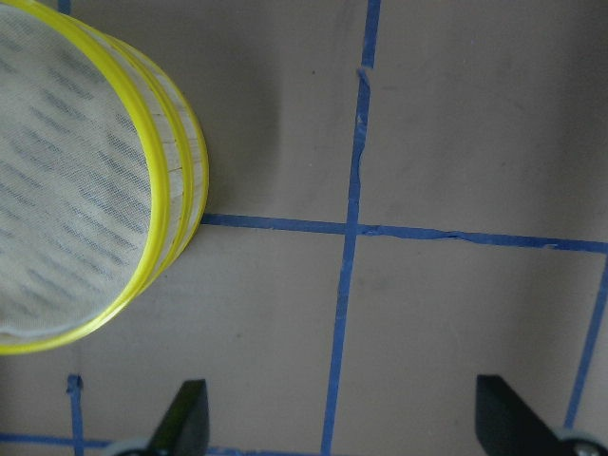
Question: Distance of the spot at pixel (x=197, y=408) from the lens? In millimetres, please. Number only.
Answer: 131

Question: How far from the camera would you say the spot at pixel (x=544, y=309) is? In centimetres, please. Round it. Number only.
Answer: 40

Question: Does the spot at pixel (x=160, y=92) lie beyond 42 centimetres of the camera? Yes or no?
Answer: no

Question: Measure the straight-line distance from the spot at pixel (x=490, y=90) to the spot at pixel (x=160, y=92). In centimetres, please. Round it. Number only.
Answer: 26

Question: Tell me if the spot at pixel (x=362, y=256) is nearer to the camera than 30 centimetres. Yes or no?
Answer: no

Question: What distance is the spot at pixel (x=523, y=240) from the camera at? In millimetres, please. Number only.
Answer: 387

